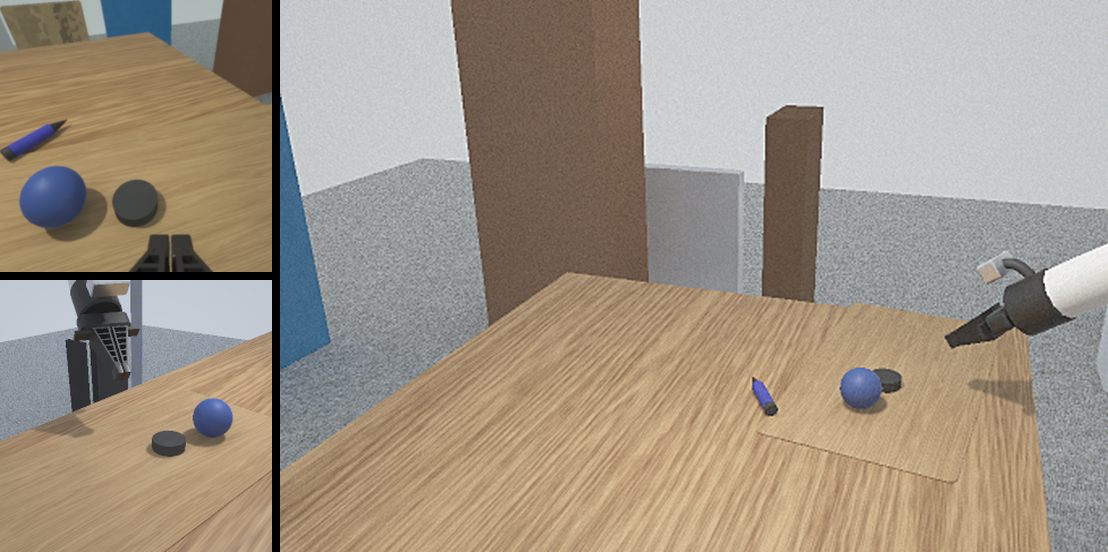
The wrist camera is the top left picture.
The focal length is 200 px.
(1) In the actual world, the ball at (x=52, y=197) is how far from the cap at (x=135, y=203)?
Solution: It comes to 74 mm.
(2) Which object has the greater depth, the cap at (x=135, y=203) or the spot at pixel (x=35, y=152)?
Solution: It's the spot at pixel (x=35, y=152).
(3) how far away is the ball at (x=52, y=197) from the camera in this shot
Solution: Close to 180 mm.
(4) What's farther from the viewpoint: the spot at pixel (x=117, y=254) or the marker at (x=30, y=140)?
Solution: Looks like the marker at (x=30, y=140).
